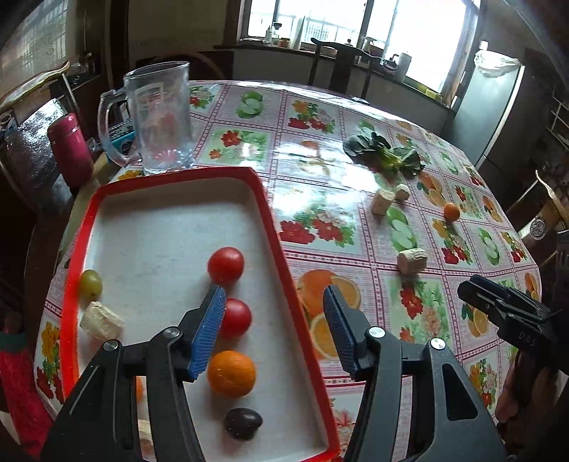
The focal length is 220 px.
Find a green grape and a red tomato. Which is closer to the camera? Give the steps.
Green grape: at (89, 283), depth ≈ 14.6 cm
Red tomato: at (226, 262), depth ≈ 17.7 cm
Comparison: 14.6 < 17.7
Closer: green grape
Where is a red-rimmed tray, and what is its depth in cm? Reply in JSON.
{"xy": [149, 233], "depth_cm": 21.1}
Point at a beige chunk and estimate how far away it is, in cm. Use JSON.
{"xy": [411, 260], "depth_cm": 21.1}
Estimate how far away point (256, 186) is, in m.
0.246
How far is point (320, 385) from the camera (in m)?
0.127
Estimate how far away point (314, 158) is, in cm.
33.6
